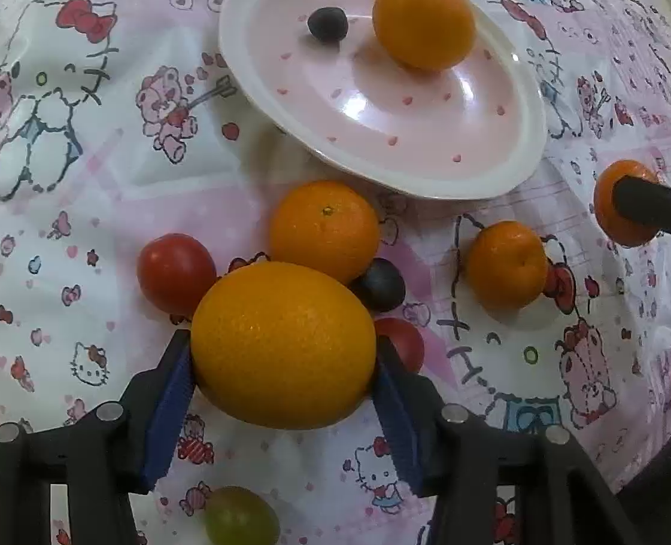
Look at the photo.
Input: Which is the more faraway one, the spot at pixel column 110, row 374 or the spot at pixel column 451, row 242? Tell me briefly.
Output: The spot at pixel column 451, row 242 is more distant.
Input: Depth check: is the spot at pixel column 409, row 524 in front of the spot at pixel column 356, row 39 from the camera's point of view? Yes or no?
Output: yes
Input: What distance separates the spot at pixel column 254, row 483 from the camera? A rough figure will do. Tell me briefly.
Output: I'd estimate 135 millimeters.
